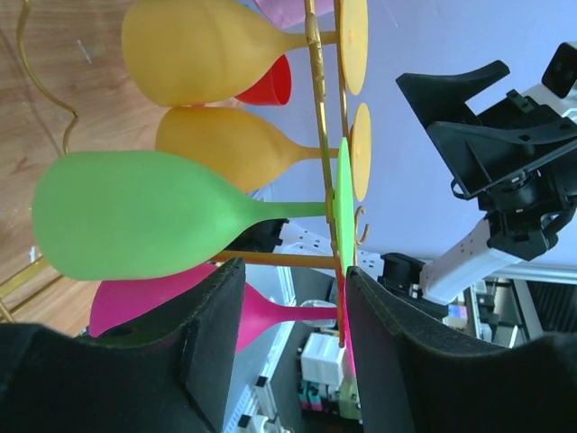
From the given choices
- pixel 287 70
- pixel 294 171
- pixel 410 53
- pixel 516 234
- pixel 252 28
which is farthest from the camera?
pixel 294 171

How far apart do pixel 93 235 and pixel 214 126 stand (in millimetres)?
137

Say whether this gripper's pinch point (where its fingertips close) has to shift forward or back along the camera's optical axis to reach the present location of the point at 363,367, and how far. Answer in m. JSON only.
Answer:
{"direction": "back", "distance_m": 0.049}

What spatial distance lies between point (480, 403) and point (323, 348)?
144.95 inches

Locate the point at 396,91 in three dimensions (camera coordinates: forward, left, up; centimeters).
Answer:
(73.3, -21.3, 26.8)

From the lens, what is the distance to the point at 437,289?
1.909 ft

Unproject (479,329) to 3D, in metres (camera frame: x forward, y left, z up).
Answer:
(4.137, -2.192, -1.304)

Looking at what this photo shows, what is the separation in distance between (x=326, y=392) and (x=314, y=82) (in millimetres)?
3725

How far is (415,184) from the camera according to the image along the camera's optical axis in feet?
2.715

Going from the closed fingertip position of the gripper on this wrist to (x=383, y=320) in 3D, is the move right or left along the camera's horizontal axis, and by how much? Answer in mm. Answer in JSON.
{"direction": "right", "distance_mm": 22}

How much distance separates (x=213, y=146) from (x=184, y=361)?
0.755 feet

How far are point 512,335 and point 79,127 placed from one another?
15.895 feet

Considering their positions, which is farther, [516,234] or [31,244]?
[516,234]

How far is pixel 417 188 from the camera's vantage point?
83.0 cm

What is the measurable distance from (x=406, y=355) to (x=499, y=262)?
1.645 feet

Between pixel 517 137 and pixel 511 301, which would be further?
pixel 511 301

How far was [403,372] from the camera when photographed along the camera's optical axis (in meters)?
0.064

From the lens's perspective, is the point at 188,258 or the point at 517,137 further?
the point at 517,137

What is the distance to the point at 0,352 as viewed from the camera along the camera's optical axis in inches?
1.28

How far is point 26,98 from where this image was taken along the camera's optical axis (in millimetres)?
354

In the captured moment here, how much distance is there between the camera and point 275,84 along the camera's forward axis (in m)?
0.588

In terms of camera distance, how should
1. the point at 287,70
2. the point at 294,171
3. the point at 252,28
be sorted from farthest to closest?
1. the point at 294,171
2. the point at 287,70
3. the point at 252,28

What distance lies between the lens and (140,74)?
10.33 inches

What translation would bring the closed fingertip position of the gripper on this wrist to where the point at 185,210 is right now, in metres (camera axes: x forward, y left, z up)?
(0.035, 0.056, 0.023)

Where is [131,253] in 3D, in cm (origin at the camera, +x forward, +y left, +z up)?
(18.7, 8.7, -1.8)

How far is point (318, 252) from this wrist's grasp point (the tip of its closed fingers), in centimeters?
46.8

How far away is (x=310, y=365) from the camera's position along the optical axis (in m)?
3.384
